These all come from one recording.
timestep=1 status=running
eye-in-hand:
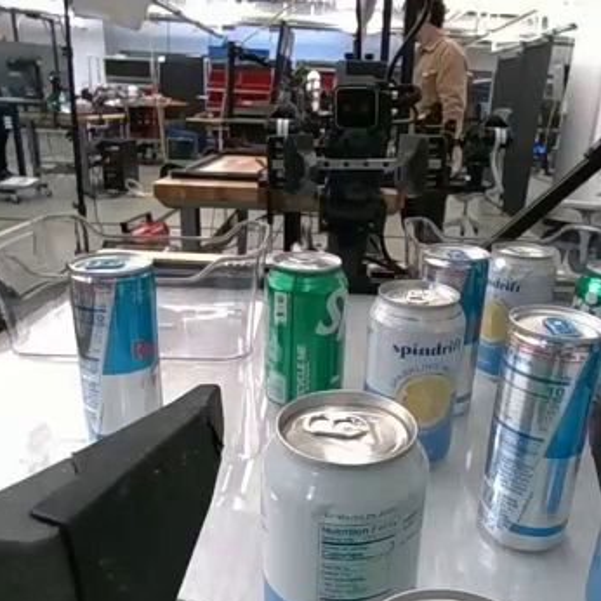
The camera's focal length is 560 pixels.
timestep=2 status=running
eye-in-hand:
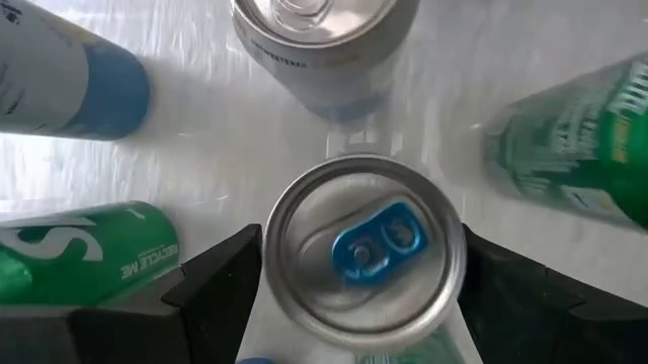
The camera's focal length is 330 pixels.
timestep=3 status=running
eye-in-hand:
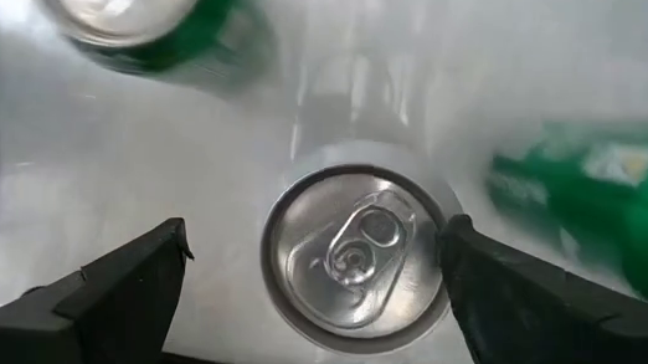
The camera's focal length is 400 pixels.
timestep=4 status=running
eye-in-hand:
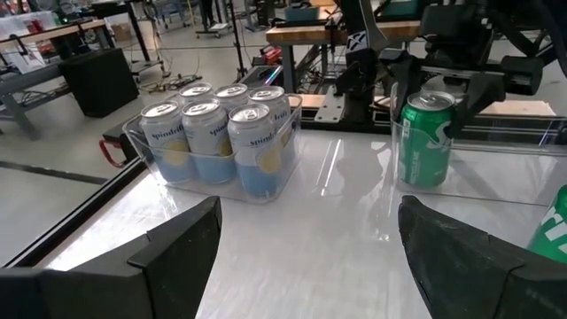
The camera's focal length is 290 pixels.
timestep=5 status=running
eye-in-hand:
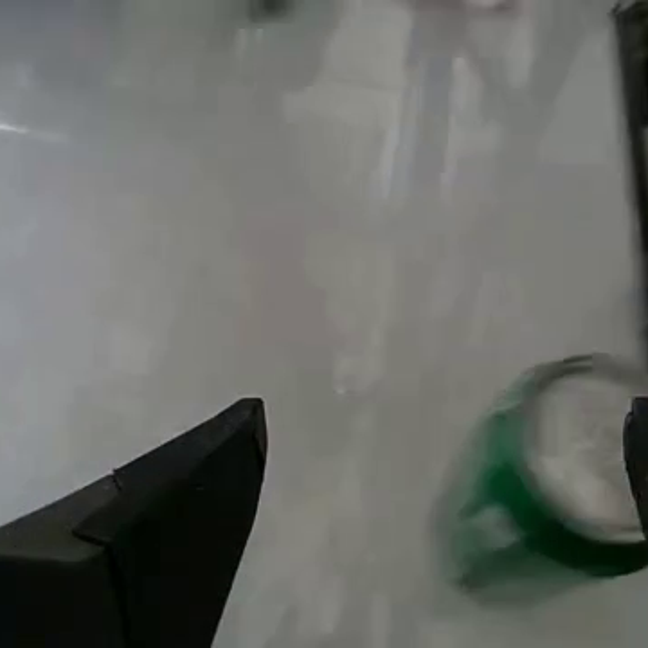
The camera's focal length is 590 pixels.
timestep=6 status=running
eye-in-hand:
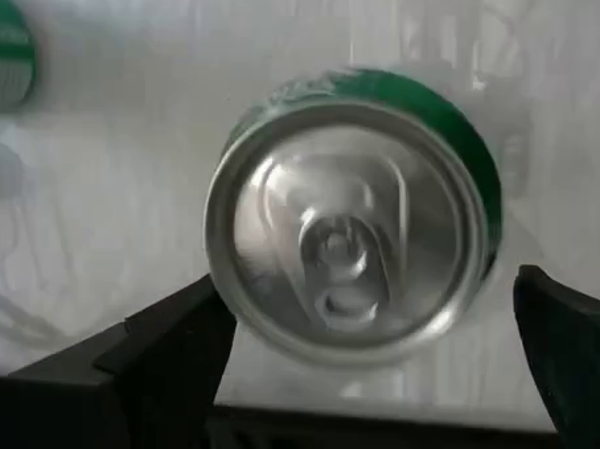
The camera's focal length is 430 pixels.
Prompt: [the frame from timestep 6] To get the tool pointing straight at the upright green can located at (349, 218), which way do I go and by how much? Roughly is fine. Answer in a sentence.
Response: Correction is 0 in to the left and 1 in up.

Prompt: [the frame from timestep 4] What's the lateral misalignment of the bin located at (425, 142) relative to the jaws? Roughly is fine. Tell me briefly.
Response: About 6 in to the right, I think.

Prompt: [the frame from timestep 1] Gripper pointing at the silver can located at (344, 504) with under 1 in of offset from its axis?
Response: no

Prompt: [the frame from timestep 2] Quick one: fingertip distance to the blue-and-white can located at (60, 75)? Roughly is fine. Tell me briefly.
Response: My estimate: 6 in.

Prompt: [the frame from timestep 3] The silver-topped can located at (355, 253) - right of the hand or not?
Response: yes

